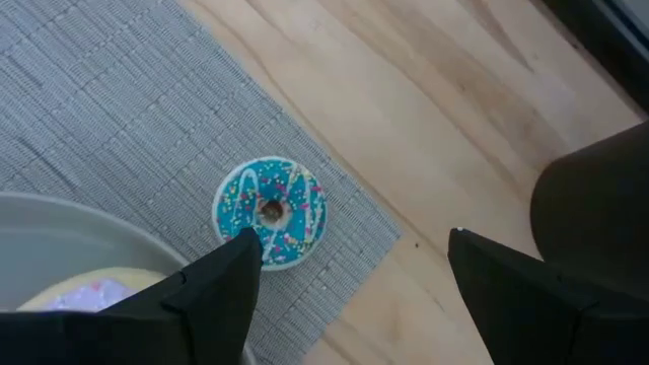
Query: The grey round plate @ (64, 239) lands on which side, left or right, if the image is flipped top-to-bottom?
Result: Left.
Query: Would a gripper nudging the grey round plate @ (64, 239) straight to the image's closest side edge push it left or right?
Result: Left.
